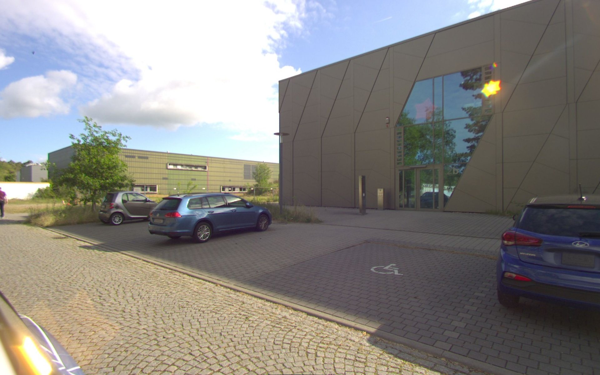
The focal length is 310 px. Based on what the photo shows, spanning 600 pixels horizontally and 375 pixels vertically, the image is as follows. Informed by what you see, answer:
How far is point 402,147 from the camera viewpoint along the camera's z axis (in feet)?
61.1

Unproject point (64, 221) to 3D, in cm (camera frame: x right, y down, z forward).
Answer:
(-1115, 163, 1505)

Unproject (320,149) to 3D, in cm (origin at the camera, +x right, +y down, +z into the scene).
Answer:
(179, -262, 2251)

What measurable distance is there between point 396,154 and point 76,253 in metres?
16.4

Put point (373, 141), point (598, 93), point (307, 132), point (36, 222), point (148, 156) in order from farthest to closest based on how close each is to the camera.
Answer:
point (148, 156) > point (307, 132) > point (373, 141) > point (36, 222) > point (598, 93)

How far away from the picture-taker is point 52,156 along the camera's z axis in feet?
237

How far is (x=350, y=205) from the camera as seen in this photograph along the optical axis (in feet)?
68.2

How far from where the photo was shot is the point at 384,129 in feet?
63.5

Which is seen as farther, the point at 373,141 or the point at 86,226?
the point at 373,141

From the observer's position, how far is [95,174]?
17.2 meters

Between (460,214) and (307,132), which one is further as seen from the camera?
(307,132)

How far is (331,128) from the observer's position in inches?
860

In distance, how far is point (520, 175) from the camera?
14.8 meters

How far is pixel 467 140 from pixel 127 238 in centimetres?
3995

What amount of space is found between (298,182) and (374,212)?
765 cm

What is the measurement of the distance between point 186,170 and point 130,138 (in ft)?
202

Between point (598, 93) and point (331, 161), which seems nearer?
point (598, 93)

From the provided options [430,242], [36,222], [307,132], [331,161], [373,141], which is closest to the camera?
[430,242]

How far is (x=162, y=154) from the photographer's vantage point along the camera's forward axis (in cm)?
7317

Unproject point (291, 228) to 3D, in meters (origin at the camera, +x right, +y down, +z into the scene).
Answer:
(-0.14, 1.57, 11.89)

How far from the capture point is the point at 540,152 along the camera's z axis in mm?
14338

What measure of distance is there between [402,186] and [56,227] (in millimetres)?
18035

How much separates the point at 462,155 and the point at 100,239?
118ft
